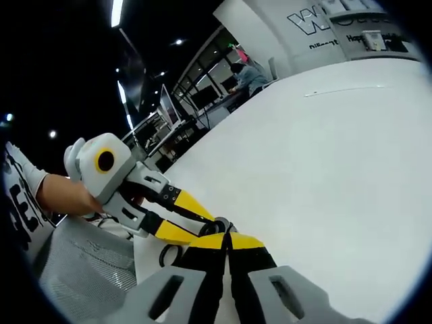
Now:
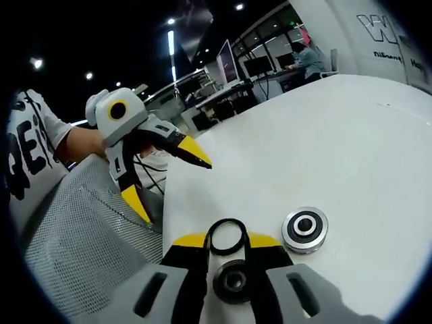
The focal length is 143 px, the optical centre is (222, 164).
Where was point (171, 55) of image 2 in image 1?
[124, 103]
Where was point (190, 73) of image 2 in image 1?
[145, 118]
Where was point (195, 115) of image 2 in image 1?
[157, 160]
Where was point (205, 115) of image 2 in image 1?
[167, 158]
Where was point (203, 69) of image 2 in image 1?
[156, 112]
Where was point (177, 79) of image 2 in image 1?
[134, 127]
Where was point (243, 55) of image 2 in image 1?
[190, 88]
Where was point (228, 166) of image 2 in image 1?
hidden
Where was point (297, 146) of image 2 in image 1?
[221, 169]
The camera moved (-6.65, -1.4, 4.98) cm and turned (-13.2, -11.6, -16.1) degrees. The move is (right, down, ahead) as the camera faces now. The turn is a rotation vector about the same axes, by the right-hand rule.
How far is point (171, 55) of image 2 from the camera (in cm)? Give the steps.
Same point in image 1: (124, 103)
Lens distortion: too large to triangulate
Estimated depth ≈ 264.7 cm
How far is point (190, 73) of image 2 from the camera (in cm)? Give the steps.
Same point in image 1: (145, 118)
Lens distortion: too large to triangulate
Estimated depth ≈ 402.2 cm
